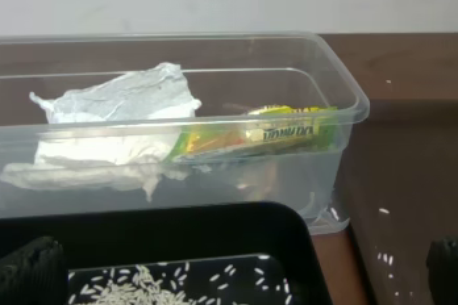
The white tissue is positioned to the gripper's left.
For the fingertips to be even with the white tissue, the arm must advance 16.2 centimeters.
